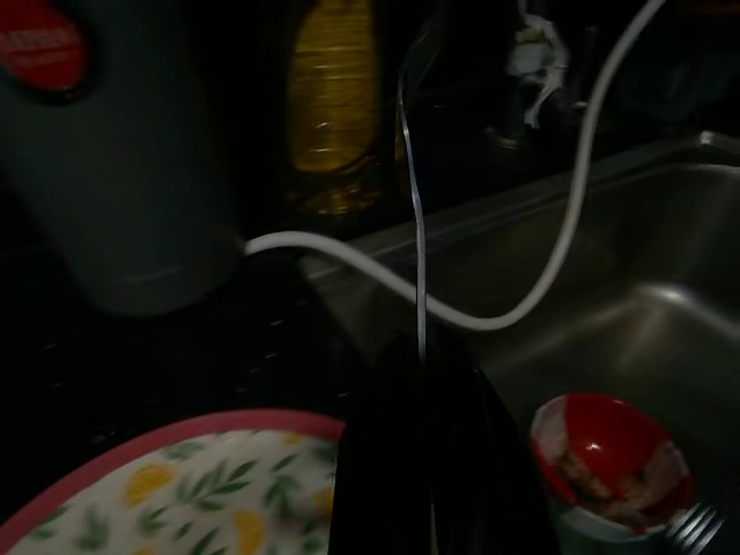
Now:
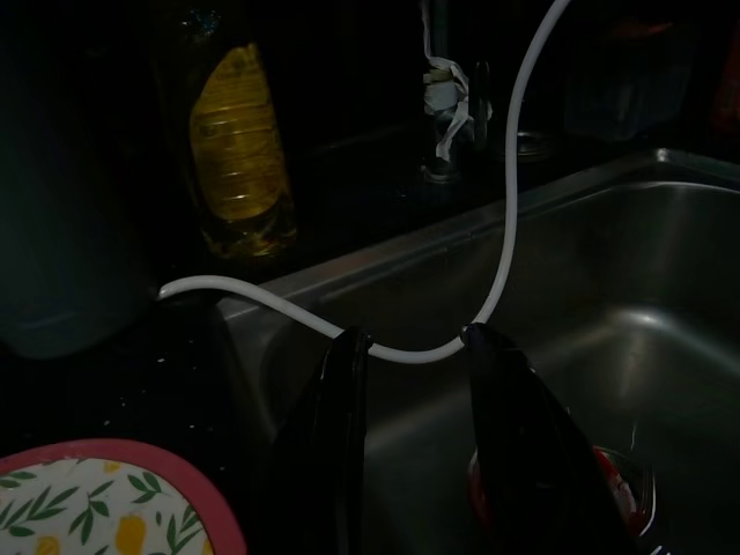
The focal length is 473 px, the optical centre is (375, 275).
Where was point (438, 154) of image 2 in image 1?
[526, 120]
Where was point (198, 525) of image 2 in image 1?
hidden
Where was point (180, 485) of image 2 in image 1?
hidden
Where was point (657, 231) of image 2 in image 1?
[693, 211]
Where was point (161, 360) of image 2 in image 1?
[275, 322]
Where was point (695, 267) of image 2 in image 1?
[723, 248]
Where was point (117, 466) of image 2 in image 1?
[298, 437]
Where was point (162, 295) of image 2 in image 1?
[250, 250]
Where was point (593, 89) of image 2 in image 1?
[653, 65]
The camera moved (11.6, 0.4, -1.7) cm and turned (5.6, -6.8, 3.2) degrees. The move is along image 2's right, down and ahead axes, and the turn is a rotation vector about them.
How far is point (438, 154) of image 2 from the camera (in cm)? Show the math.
Match in image 1: (526, 120)
Lens distortion: small
Corrected for the turn = (526, 120) rotated by (-5.6, 6.8, -3.2) degrees = (577, 154)
Shift in x = 577 - 438 = 139 px
Pixels from centre = 577 - 375 = 202 px
Depth = (focal length * move right - pixels from centre * move ahead) / shift = (473 * 11.6 - 202 * (-1.7)) / 139 = (5486.8 - (-343.4)) / 139 = 5830.2 / 139 = 41.9 cm
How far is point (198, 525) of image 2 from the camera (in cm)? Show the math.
Match in image 1: hidden, so can't triangulate
Depth by eye ~ 19.4 cm
